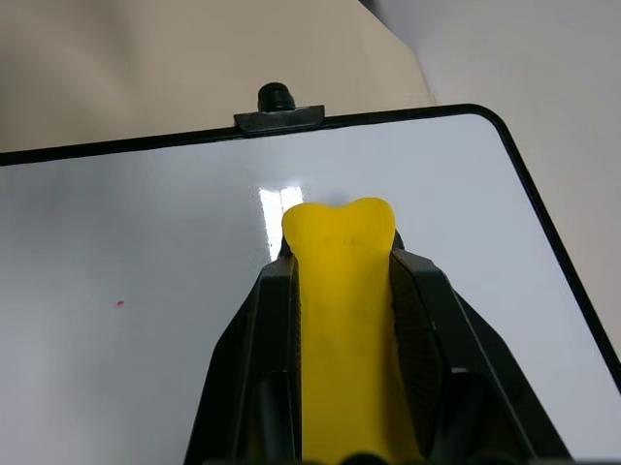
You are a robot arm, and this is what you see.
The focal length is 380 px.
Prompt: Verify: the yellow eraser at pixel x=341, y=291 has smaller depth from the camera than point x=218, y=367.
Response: No.

